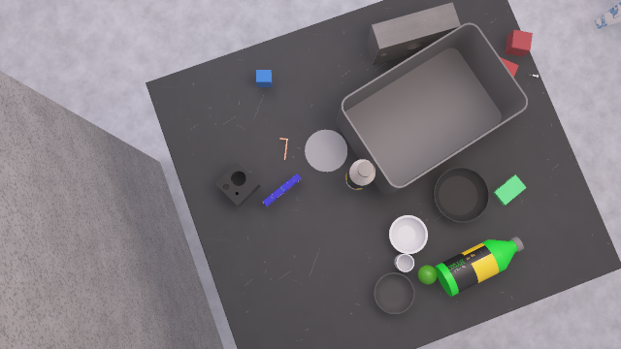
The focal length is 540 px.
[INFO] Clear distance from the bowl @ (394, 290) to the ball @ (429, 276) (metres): 0.018
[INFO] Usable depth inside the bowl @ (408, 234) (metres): 0.022
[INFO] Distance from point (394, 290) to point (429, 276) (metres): 0.082
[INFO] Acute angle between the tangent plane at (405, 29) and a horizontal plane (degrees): 0
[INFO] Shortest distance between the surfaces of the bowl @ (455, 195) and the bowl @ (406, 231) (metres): 0.042
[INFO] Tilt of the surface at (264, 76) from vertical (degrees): 89
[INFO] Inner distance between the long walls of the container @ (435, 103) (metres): 0.204
